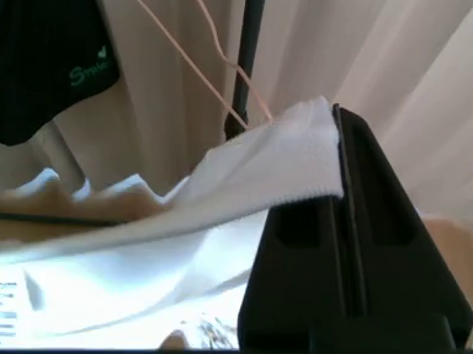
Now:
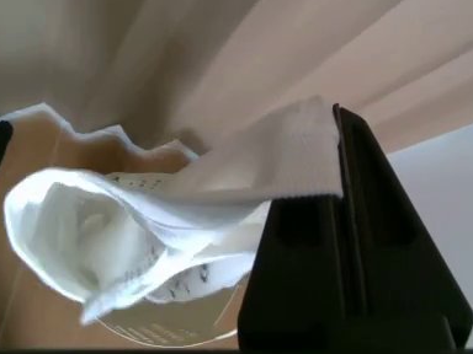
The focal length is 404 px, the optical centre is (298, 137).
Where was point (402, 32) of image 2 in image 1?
out of view
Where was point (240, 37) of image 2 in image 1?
[418, 86]
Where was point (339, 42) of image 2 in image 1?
out of view
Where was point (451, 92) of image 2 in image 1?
out of view
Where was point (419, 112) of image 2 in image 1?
out of view
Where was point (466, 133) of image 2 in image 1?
out of view
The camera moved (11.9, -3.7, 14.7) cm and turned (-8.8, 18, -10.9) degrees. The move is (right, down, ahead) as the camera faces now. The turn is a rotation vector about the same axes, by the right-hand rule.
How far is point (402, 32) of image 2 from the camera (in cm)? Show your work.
In image 1: out of view, so can't triangulate
Depth ≈ 69.2 cm
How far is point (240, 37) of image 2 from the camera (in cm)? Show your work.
In image 1: (418, 86)
Lens distortion: small
With the camera's turn undone = (418, 86) rotated by (8.8, -18, 10.9) degrees = (303, 37)
Shift in x = 303 - 240 = 63 px
Pixels from centre = 303 - 298 = 5 px
Depth = (focal length × move right - pixels from centre × move ahead) / shift = (404 × 11.9 - 5 × 14.7) / 63 = (4807.6 - 73.5) / 63 = 4734.1 / 63 = 75.1 cm
